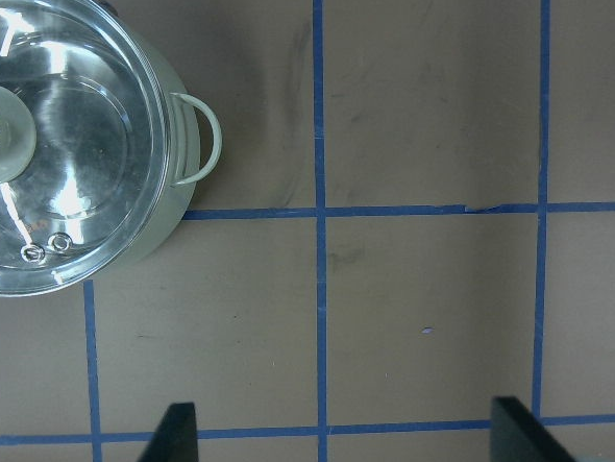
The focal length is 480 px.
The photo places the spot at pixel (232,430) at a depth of 52.7cm.
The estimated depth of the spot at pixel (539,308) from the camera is 52.8cm.
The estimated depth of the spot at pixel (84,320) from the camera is 50.8cm.
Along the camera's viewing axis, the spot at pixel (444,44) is 49.6cm out.
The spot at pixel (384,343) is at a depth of 52.4cm.
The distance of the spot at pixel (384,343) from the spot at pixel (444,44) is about 32.2cm.
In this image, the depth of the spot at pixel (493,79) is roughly 50.1cm.
